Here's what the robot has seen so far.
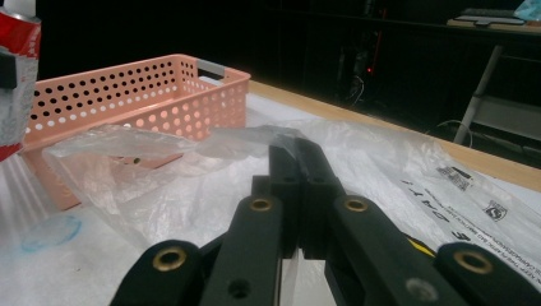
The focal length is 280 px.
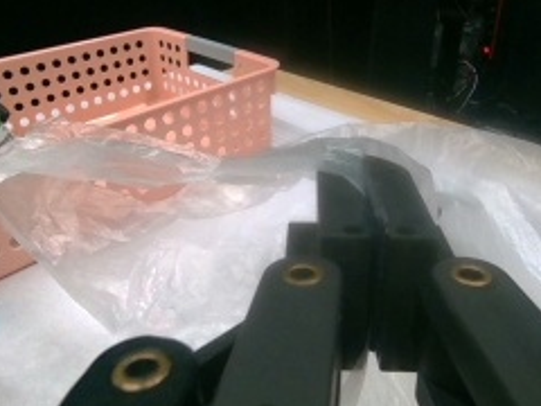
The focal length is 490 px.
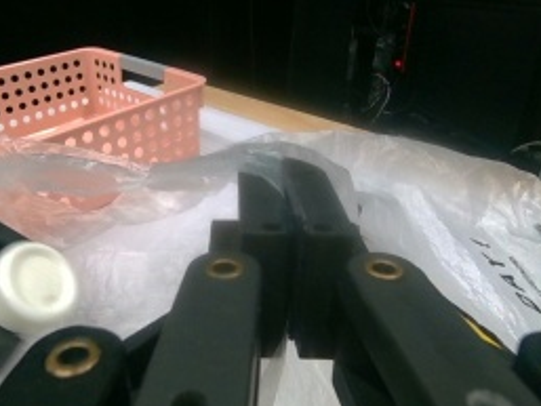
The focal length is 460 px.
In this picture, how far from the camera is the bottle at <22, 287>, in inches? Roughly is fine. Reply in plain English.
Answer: As far as I can tell, the bottle at <22, 287> is 6 inches from the camera.
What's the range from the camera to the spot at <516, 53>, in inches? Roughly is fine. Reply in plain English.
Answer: The spot at <516, 53> has a depth from the camera of 62 inches.
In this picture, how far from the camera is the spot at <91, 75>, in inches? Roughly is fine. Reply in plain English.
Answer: Seen from the camera, the spot at <91, 75> lies at a depth of 21 inches.
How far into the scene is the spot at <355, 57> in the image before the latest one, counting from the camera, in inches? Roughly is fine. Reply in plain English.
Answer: From where the picture was taken, the spot at <355, 57> in the image before the latest one is about 61 inches away.
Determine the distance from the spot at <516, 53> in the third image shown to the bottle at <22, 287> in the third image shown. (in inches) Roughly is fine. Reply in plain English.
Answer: The distance from the spot at <516, 53> in the third image shown to the bottle at <22, 287> in the third image shown is 70 inches.
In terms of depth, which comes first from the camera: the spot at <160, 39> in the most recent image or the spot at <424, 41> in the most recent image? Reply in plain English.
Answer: Comparing how far the spot at <160, 39> in the most recent image and the spot at <424, 41> in the most recent image are from the camera, the nearer is the spot at <160, 39> in the most recent image.
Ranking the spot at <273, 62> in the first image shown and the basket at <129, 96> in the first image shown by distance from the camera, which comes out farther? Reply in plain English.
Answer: In terms of distance to the camera, between the spot at <273, 62> in the first image shown and the basket at <129, 96> in the first image shown the larger belongs to the spot at <273, 62> in the first image shown.
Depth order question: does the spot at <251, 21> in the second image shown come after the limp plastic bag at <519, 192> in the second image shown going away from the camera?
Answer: Yes.
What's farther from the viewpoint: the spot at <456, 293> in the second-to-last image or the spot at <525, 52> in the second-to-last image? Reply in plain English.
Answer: Seen from the camera, of the spot at <456, 293> in the second-to-last image and the spot at <525, 52> in the second-to-last image the further one is the spot at <525, 52> in the second-to-last image.
